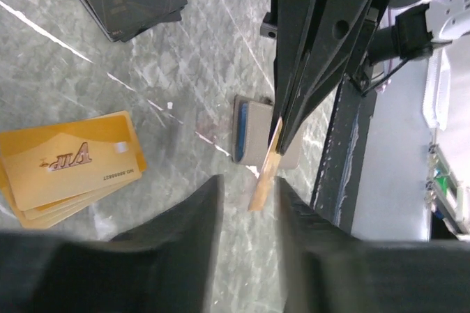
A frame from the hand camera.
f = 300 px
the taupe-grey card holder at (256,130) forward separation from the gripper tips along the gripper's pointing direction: 15.4 cm
